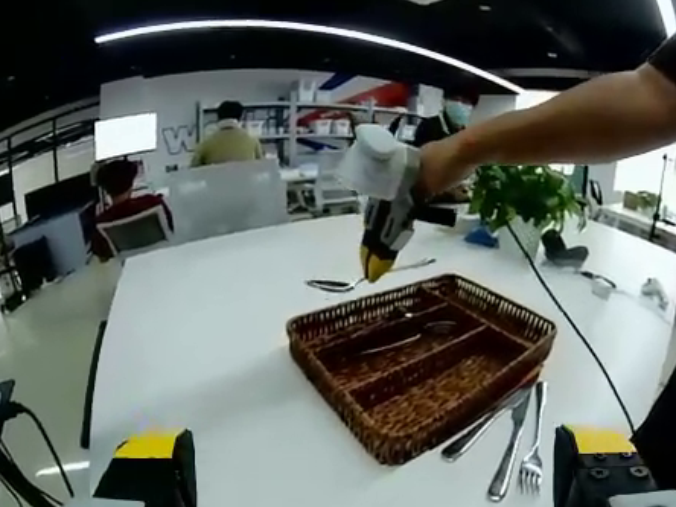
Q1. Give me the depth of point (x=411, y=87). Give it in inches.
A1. 234.1 in, roughly.

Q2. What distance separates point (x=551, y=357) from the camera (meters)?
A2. 0.407 m.

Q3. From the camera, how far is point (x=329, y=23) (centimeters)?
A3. I'd say 356.1 cm.

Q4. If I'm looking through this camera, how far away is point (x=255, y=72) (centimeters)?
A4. 503.4 cm.

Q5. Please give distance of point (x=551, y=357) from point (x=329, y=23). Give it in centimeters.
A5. I'd say 460.9 cm.

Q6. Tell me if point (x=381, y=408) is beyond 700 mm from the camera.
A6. no

